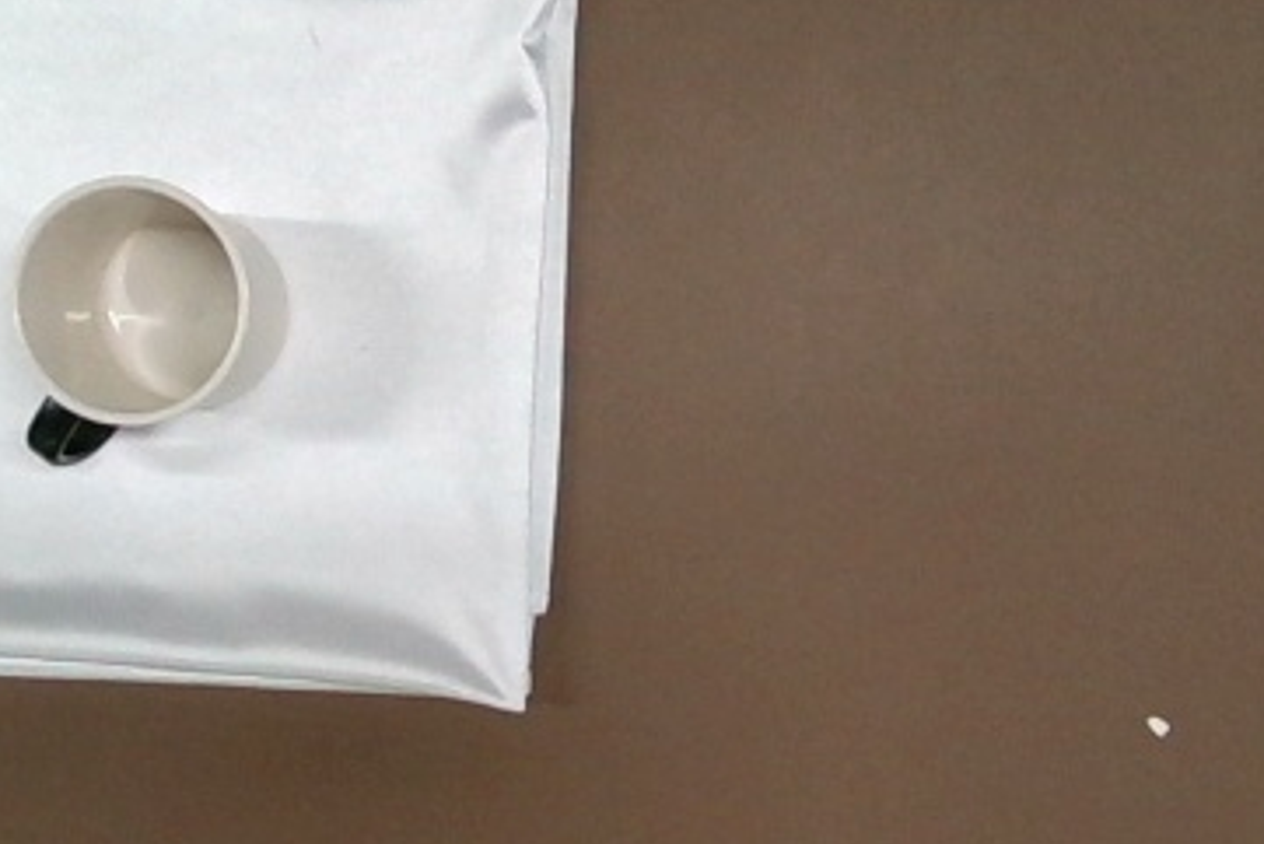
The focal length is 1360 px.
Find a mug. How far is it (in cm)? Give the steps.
Location: (134, 285)
Endpoints: (19, 320), (250, 320)
Span in pixels = 250 - 19 = 231 px
Actual span ≈ 10.0 cm
Depth = focal length * actual span / span in pixels = 1360 * 10.0 / 231 = 58.9 cm
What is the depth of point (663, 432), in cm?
60.5
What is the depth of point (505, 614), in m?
0.596
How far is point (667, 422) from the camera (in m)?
0.605
